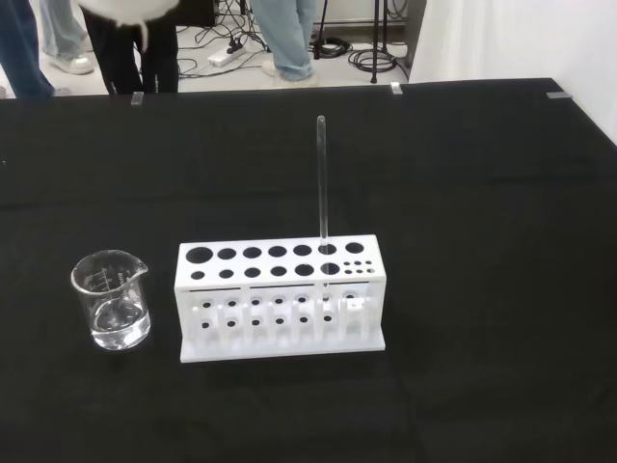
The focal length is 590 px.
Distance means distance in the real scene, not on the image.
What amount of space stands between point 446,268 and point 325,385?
0.246 m

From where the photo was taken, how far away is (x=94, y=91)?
268.3 centimetres

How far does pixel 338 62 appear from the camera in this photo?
299.3 centimetres

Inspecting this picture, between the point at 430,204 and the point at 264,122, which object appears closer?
the point at 430,204

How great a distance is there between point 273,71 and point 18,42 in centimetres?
110.9

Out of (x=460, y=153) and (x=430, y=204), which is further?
(x=460, y=153)

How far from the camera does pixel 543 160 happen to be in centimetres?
97.4

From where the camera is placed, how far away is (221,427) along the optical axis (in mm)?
595

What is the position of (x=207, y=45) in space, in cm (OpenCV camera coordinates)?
(-54.5, -98.5, 312.0)

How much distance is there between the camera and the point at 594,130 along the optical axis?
104.6 centimetres

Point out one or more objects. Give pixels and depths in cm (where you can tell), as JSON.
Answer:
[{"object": "glass rod", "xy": [320, 177]}, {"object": "white test tube rack", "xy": [280, 298], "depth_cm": 65.7}, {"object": "small glass beaker", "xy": [111, 298]}]

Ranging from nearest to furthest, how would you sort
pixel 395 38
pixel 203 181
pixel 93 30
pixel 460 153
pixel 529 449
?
pixel 529 449 → pixel 203 181 → pixel 460 153 → pixel 93 30 → pixel 395 38

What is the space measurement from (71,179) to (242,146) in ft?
0.896

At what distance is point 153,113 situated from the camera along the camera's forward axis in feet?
3.530

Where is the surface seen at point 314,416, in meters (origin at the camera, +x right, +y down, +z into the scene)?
(0.004, 0.189, 0.607)

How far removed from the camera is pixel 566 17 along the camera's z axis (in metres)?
1.198

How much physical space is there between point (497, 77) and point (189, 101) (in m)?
0.834

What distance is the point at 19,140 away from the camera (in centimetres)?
99.9
